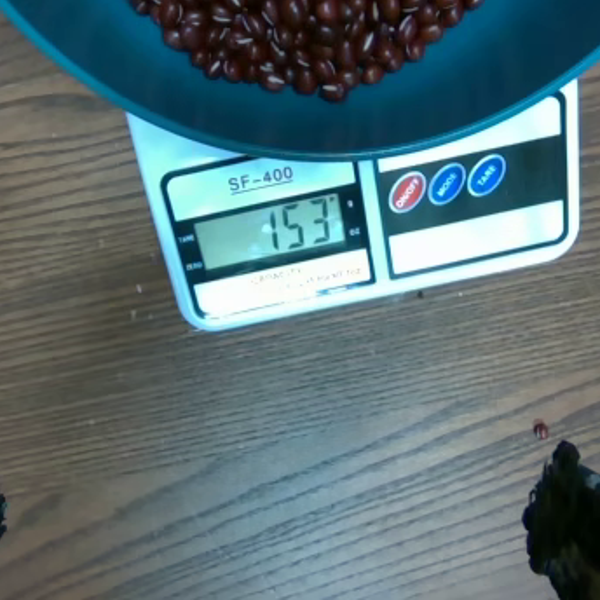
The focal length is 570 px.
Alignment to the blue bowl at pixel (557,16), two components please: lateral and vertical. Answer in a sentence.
The gripper is lined up with the blue bowl at pixel (557,16) once it moves 6.8cm to the right and 7.1cm up.
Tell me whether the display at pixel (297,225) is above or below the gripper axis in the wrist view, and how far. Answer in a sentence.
Looking through the wrist camera, the vertical separation between the gripper's forward line and the display at pixel (297,225) is 0.2cm up.
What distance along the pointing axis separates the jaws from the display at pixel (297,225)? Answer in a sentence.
In the pointing direction, the distance still to close between the jaws and the display at pixel (297,225) is 12.3cm.
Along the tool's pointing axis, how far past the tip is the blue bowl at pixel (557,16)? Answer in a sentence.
In the pointing direction, the distance still to close between the jaws and the blue bowl at pixel (557,16) is 8.0cm.
